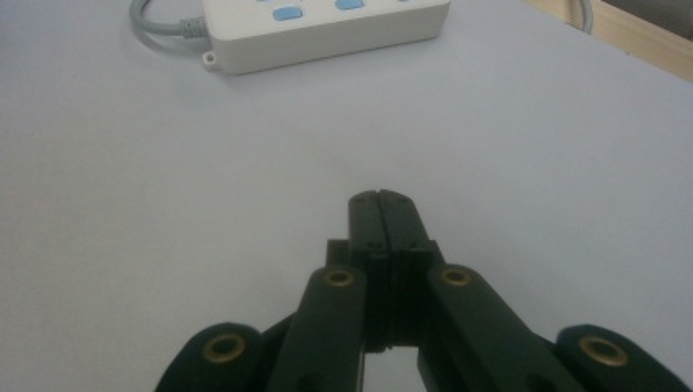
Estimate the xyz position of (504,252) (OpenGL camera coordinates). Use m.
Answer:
(0.084, -0.030, -0.188)

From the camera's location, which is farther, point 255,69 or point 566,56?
point 566,56

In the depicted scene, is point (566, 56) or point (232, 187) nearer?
point (232, 187)

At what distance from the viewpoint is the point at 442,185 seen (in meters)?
0.206

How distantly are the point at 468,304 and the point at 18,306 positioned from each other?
0.198 metres

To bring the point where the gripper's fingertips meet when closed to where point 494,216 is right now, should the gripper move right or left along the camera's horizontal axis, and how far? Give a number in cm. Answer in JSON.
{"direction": "right", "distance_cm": 7.4}

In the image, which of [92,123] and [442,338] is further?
[92,123]

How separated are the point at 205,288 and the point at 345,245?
0.107 meters

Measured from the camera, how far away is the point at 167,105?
222mm

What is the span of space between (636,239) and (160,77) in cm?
30.4

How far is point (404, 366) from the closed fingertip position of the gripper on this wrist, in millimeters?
86

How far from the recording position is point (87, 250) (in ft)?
0.574

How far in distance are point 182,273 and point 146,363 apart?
0.133 feet

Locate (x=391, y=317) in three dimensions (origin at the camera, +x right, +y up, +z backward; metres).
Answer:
(0.011, -0.028, -0.082)

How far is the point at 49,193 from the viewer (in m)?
0.189

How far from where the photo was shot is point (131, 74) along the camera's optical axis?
0.233m

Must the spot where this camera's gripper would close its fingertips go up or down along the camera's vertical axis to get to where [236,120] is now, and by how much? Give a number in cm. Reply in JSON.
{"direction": "up", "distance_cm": 5.3}

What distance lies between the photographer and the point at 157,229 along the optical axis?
182mm

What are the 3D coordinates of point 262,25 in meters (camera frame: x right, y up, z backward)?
(-0.052, 0.106, -0.220)

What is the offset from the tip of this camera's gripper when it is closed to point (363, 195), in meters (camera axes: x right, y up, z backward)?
(-0.003, 0.007, -0.013)

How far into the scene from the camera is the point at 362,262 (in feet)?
0.270

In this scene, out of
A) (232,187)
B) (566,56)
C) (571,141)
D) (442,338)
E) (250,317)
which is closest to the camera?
(442,338)

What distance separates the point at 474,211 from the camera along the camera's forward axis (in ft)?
0.653

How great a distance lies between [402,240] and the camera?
0.281 feet

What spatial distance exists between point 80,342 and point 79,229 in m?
0.057

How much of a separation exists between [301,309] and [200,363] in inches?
0.72

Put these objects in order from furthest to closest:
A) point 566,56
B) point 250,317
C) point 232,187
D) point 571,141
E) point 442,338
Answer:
point 566,56 > point 571,141 > point 232,187 > point 250,317 > point 442,338
